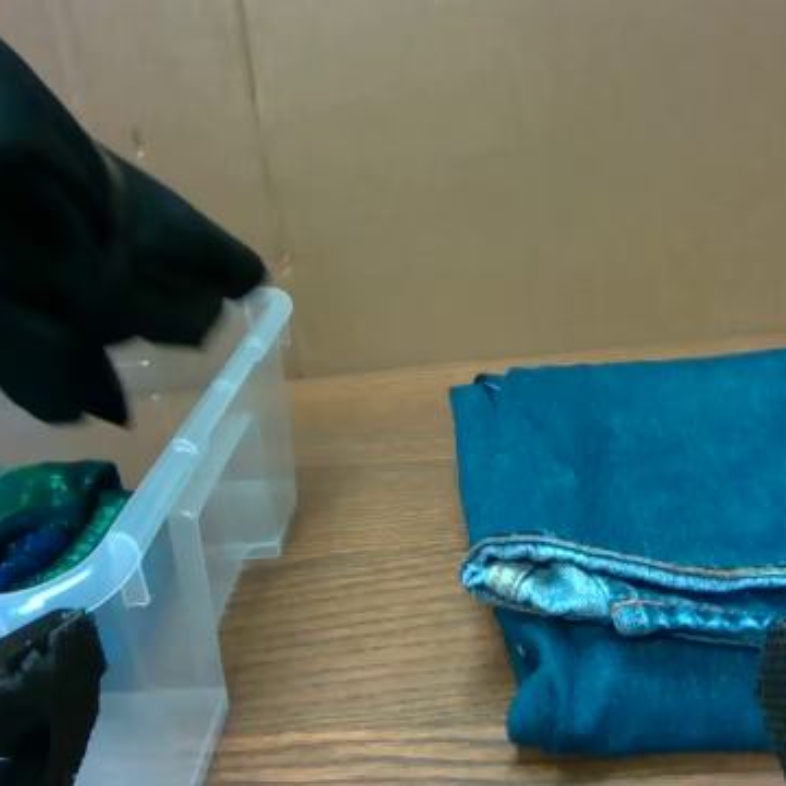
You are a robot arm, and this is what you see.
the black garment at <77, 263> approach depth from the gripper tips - 196mm
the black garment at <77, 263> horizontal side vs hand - Left
